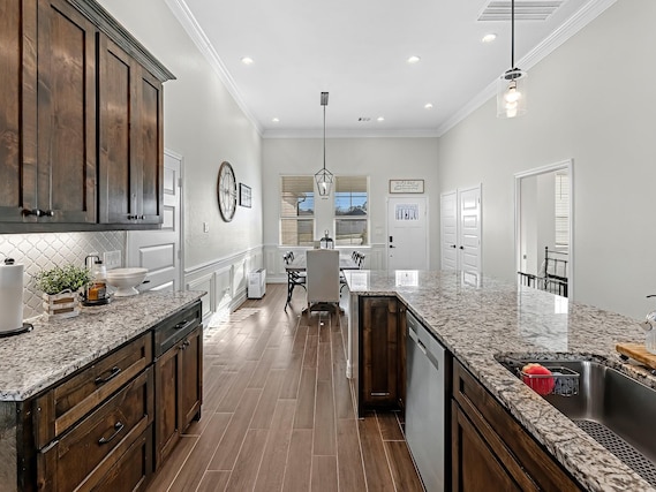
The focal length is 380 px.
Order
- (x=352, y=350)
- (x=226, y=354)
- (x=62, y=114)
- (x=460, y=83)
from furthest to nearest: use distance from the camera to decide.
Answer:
(x=460, y=83)
(x=226, y=354)
(x=352, y=350)
(x=62, y=114)

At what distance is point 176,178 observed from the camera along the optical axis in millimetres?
3685

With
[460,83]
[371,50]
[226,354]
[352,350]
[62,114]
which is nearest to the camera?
[62,114]

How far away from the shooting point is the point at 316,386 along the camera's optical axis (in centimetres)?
323

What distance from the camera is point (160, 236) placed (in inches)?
132

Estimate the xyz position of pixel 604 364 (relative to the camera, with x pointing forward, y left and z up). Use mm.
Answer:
(1312, -930, -400)

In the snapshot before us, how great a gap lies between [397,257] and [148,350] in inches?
289

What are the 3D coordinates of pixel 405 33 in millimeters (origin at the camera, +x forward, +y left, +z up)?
(4315, -861, 2370)

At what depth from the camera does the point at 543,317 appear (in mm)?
1915

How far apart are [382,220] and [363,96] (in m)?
3.12

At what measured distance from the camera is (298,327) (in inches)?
198

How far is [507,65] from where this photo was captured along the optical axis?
5194 millimetres

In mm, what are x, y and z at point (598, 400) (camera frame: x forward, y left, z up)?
(1310, -910, -519)

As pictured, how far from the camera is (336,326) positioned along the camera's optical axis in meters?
5.08

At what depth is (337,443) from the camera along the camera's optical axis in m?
2.41

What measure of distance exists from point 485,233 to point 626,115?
124 inches

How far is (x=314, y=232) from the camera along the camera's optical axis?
28.7ft

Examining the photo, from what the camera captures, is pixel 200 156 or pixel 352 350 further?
pixel 200 156

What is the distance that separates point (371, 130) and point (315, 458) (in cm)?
743

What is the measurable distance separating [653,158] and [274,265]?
687 centimetres

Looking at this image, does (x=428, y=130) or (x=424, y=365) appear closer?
(x=424, y=365)

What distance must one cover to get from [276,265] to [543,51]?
6221 millimetres

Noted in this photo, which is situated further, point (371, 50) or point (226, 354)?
point (371, 50)
